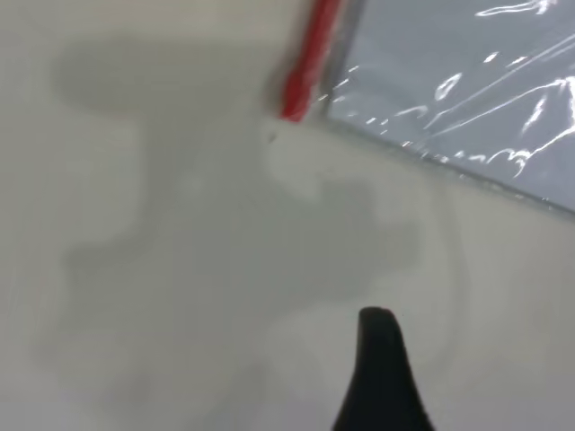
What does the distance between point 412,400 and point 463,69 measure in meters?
0.198

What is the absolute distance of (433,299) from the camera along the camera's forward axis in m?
0.278

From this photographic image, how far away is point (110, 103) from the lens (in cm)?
22.5

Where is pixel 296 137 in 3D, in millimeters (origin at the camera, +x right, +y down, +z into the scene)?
(1, -38, 244)

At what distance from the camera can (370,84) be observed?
244 millimetres

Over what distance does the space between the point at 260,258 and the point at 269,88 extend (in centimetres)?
7.7

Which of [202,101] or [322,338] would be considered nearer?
[202,101]

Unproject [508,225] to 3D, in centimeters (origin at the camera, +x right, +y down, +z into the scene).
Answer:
(10.7, 0.2, 27.7)

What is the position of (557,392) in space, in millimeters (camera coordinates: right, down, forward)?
(146, 95, 308)

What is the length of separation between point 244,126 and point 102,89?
0.193 ft

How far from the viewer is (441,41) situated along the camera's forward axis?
246 mm

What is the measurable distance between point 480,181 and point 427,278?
0.177 ft

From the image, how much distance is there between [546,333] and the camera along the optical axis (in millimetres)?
297

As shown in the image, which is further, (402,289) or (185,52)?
(402,289)

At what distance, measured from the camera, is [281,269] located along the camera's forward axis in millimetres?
258

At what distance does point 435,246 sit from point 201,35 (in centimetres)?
14.6

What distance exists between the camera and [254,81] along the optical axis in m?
0.235

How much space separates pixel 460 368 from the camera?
0.292 metres

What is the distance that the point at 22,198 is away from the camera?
0.227 metres

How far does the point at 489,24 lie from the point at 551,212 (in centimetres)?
9.9
